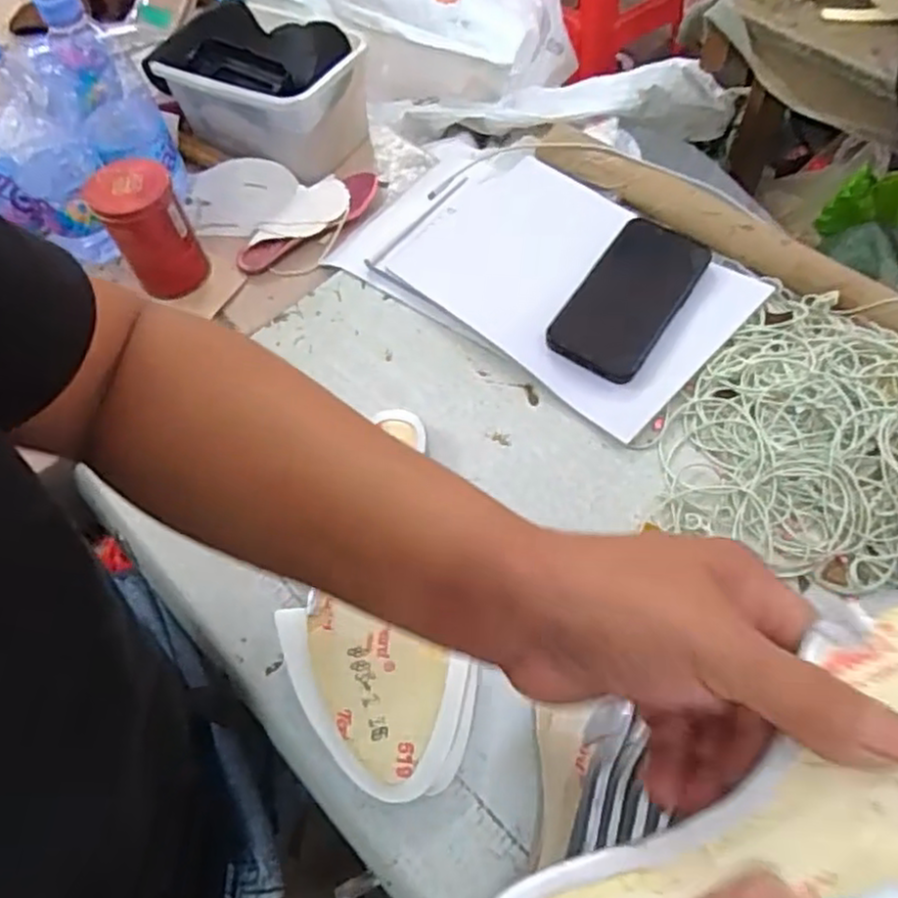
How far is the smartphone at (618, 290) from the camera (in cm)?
54.7
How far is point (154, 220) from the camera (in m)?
0.562
